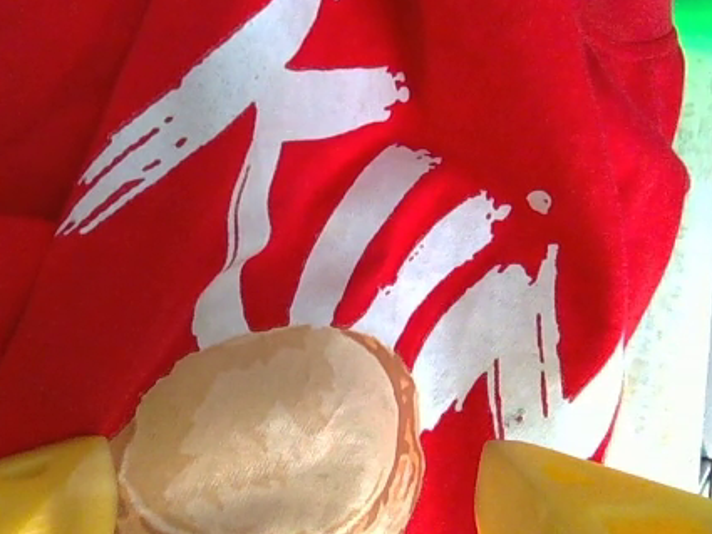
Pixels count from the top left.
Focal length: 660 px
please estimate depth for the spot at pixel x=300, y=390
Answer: 11.1 centimeters.
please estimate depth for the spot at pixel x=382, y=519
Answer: 11.6 centimeters.
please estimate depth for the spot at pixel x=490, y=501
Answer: 9.3 centimeters.
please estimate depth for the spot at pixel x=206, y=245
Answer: 10.5 centimeters.
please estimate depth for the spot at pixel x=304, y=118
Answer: 12.3 centimeters.
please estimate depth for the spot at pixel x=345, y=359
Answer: 11.8 centimeters.
